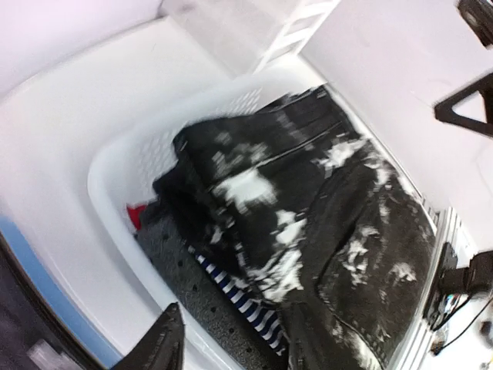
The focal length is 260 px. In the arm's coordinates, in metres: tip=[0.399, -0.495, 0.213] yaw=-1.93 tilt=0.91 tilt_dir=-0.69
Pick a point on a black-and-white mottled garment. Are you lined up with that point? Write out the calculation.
Black-and-white mottled garment: pixel (327, 233)
Going straight down, the gripper lands at: (192, 302)
Offset right in the image: about 0.089 m
Offset up in the image: about 0.048 m
Image right, in the arm's axes = (cos(yaw), sin(yaw)) = (cos(-1.93), sin(-1.93)) = (-0.352, -0.936)
Image up, in the arm's axes = (-sin(yaw), cos(yaw)) = (0.936, -0.352)
Move = offset right * image right + offset up * image up = 0.089 * (-0.352, -0.936) + 0.048 * (0.936, -0.352) = (0.014, -0.100) m
Goal = tip + move = (0.399, -0.495) + (0.014, -0.100) = (0.413, -0.595) m
Distance to move = sqrt(0.014^2 + (-0.100)^2) = 0.101 m
Lined up (within 0.02 m)? 0.101 >= 0.02, so no
